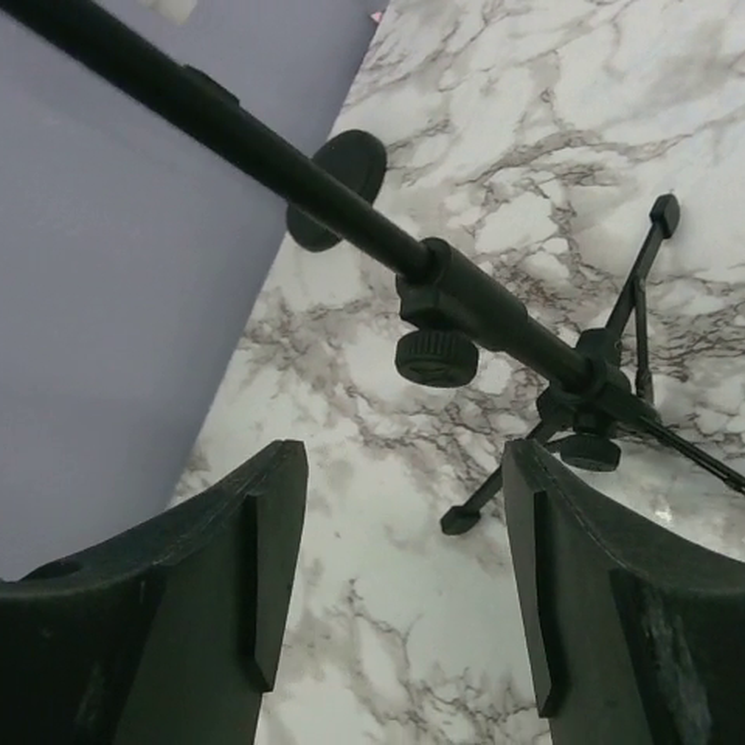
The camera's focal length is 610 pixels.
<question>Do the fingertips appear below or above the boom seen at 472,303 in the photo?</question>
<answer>below</answer>
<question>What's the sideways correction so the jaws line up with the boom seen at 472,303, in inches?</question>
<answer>right 0.7 inches</answer>
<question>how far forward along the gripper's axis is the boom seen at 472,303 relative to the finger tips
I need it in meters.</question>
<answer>0.038 meters</answer>
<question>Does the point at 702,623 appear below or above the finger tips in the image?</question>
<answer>below</answer>
